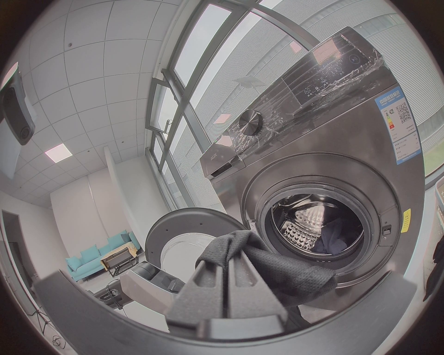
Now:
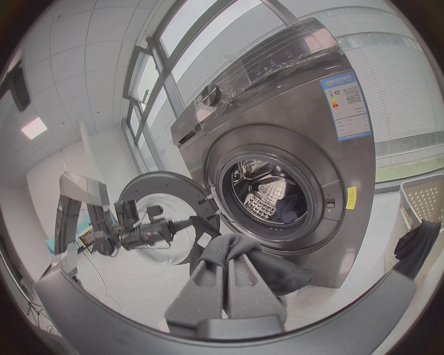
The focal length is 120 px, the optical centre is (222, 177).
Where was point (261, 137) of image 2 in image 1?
[315, 167]
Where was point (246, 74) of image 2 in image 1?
[293, 96]
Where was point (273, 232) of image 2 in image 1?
[321, 265]
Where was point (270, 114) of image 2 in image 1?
[326, 141]
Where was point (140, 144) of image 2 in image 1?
[164, 171]
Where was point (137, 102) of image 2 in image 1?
[159, 132]
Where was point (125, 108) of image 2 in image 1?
[148, 137]
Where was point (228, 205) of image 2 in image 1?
[269, 239]
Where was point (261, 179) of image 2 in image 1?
[299, 204]
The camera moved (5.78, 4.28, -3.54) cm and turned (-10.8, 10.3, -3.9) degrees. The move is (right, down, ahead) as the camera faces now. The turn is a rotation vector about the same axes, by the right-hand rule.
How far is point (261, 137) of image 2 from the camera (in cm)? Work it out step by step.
Match in image 1: (315, 167)
Lens distortion: too large to triangulate
Estimated depth ≈ 26.0 cm
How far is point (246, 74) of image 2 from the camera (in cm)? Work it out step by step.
Match in image 1: (293, 96)
Lens distortion: too large to triangulate
Estimated depth ≈ 19.6 cm
